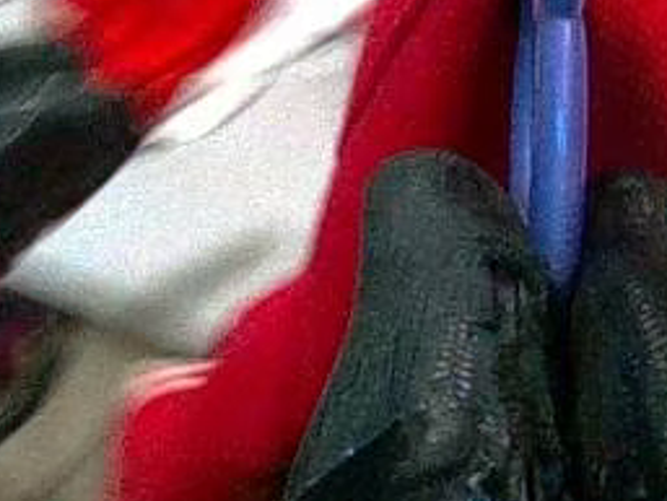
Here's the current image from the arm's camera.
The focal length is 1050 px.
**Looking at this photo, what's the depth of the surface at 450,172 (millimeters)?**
Close to 86 millimeters.

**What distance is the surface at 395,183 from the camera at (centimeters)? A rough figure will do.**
About 9 centimeters.

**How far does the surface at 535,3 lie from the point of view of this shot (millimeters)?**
The depth is 98 millimeters.

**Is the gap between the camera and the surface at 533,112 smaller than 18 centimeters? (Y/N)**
Y

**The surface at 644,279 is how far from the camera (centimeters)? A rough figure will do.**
7 centimeters or so.

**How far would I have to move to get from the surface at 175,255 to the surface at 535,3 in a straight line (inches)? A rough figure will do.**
Around 13 inches, point to point.

